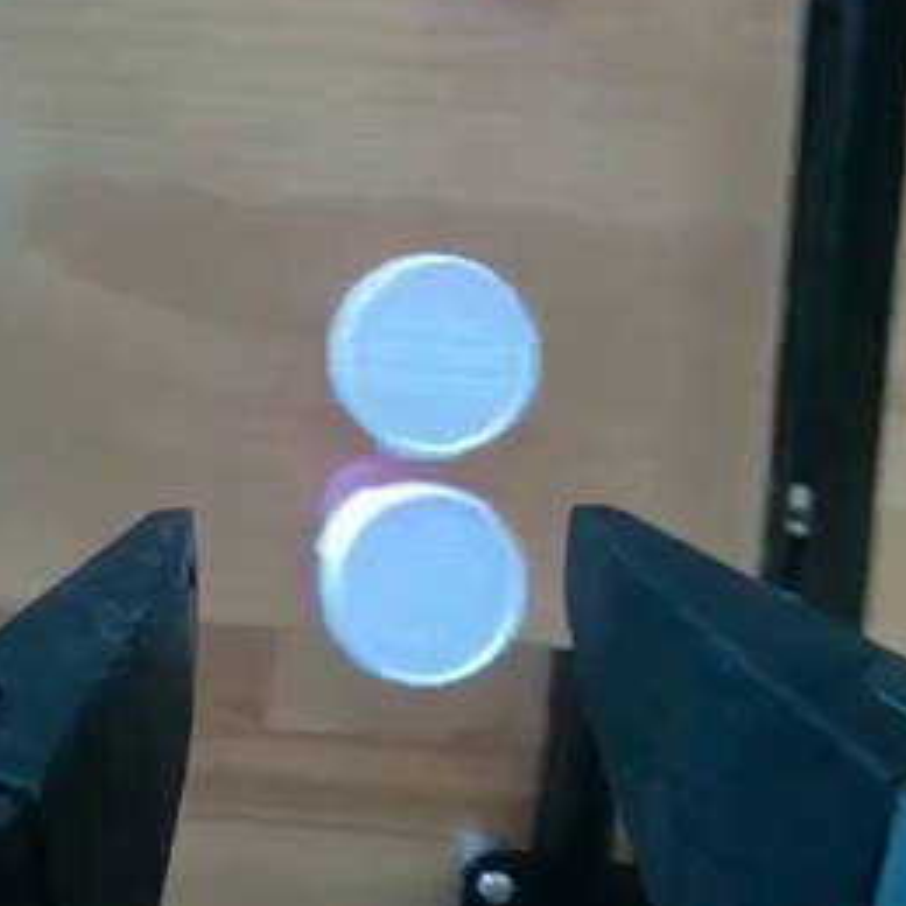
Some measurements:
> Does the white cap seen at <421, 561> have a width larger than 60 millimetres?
No.
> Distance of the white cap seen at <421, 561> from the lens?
0.147 metres.
